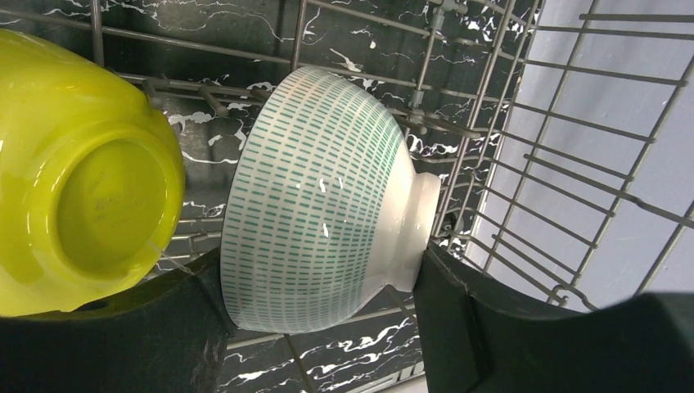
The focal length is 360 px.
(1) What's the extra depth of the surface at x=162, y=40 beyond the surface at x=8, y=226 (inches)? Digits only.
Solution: 4.8
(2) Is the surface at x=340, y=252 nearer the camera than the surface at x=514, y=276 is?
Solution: Yes.
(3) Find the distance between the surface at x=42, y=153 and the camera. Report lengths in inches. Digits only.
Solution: 4.2
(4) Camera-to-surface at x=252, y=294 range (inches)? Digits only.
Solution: 4.3
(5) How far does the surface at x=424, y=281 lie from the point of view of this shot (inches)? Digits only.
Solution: 4.6
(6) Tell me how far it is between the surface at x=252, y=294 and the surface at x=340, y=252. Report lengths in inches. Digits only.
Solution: 1.2
